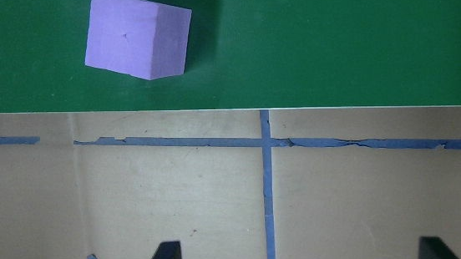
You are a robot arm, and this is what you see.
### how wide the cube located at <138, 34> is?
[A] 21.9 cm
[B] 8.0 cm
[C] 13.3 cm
B

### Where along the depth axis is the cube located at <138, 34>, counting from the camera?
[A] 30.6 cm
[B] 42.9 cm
A

